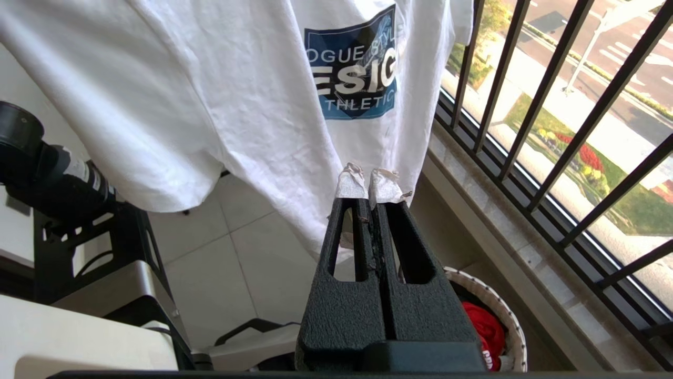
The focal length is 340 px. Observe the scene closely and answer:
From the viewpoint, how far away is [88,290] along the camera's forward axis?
0.418 m

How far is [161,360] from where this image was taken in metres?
0.365

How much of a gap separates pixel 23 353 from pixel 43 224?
337 millimetres

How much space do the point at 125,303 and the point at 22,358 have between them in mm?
189

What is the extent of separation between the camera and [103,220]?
49.1 centimetres

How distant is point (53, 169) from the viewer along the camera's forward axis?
42.1 centimetres

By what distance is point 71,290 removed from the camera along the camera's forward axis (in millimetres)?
426

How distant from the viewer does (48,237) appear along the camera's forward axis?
474 millimetres

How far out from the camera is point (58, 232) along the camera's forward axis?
476mm

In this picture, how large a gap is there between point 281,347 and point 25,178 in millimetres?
655

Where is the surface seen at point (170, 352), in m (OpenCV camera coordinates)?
(-0.195, 0.189, 0.387)

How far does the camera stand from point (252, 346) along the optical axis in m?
0.831

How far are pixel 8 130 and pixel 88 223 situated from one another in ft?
0.513

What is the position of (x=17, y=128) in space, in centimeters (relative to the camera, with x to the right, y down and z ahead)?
(-37.6, -7.2, 39.1)
